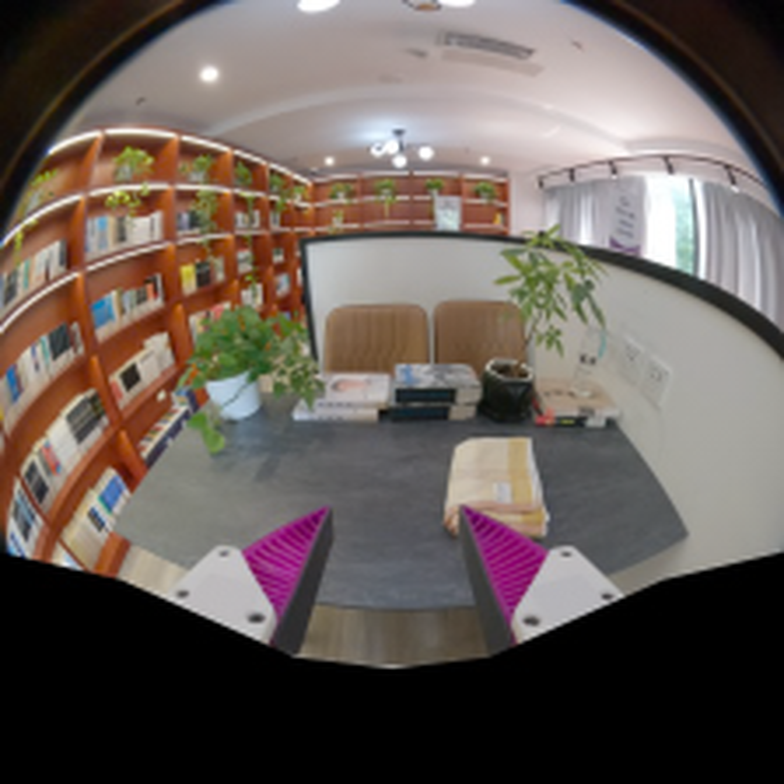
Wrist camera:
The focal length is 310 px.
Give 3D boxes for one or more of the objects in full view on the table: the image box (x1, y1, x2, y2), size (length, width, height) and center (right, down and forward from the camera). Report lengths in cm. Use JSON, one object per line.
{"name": "folded beige cloth", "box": [444, 438, 550, 539], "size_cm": [17.7, 16.8, 6.4], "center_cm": [17.9, 16.4, 49.0]}

